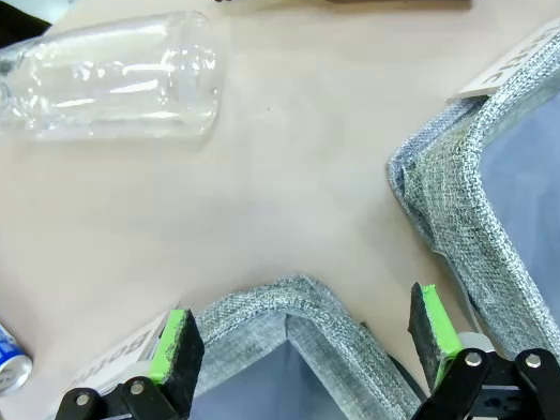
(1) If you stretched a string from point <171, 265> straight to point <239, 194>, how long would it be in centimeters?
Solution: ~7.1 cm
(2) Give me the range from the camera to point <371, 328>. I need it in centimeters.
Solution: ~24.1 cm
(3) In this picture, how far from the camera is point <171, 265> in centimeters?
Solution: ~26.9 cm
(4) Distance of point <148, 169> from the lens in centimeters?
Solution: ~27.9 cm
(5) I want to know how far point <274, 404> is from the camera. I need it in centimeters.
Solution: ~24.3 cm
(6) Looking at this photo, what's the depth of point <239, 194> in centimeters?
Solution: ~26.4 cm
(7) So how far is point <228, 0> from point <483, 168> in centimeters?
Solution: ~21.4 cm
